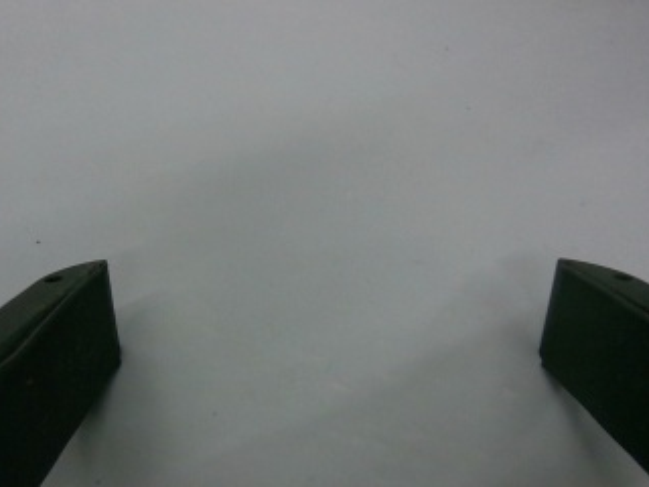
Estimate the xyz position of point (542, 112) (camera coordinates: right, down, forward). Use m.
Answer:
(0.066, -0.040, 0.137)

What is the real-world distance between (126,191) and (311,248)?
5.1 centimetres

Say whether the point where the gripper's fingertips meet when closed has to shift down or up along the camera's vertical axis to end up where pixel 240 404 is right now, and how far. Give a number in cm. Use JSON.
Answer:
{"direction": "down", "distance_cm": 2.6}

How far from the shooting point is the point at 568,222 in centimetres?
11.9

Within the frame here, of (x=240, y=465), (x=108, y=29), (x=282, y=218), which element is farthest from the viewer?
(x=108, y=29)

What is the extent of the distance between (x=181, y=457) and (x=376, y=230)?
6.8cm

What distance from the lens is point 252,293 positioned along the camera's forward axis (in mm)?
104

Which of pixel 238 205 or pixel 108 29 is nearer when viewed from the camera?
pixel 238 205

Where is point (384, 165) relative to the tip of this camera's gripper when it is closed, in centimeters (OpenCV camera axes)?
(1.5, -2.9, 0.9)

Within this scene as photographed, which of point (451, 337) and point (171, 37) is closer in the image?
point (451, 337)

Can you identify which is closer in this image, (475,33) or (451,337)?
(451,337)

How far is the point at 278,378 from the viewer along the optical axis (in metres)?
0.094

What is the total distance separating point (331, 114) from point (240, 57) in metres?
0.037

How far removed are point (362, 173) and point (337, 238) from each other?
0.021m

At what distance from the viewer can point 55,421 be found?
0.063 metres

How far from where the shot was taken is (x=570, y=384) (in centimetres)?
8.8

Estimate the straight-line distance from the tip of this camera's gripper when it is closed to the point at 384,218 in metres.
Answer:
0.020

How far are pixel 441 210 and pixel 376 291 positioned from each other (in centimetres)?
2.9

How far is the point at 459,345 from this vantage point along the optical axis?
0.338 feet

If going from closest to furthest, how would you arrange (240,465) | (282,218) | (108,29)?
(240,465) < (282,218) < (108,29)

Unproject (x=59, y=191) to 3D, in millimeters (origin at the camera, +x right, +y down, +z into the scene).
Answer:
(-69, -14, 110)

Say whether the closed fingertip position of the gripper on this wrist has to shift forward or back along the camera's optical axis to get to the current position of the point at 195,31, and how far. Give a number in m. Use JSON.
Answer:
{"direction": "forward", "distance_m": 0.029}

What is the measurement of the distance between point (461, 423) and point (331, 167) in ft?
0.229

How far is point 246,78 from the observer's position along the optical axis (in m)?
0.134

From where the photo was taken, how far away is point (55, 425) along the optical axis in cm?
6.3

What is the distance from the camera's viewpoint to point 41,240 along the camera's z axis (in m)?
0.105

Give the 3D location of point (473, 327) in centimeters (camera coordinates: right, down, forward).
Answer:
(3.5, 2.0, 10.5)
